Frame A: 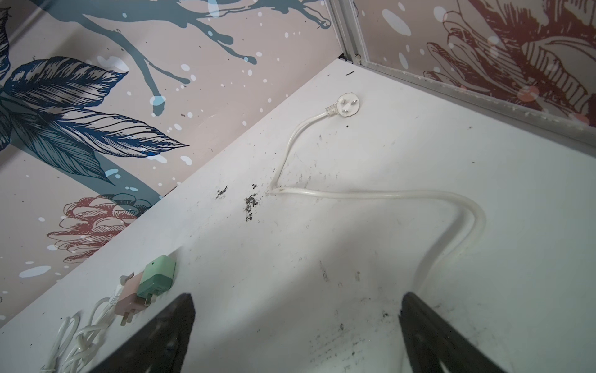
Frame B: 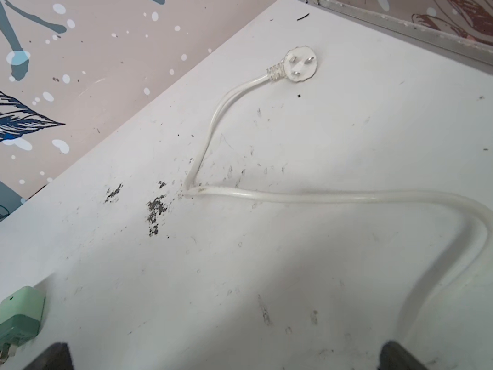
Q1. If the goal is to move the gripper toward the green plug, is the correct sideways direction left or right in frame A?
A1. Left

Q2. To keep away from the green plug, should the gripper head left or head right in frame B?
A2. Right

